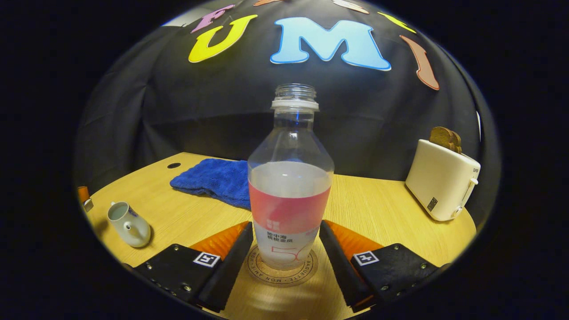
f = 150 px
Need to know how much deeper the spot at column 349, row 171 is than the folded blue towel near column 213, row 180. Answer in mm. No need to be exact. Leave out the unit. 129
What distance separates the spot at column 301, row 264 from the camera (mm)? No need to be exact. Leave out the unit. 128
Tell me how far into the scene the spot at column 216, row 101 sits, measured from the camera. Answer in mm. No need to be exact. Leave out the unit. 432
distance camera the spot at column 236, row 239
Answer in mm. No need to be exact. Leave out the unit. 100
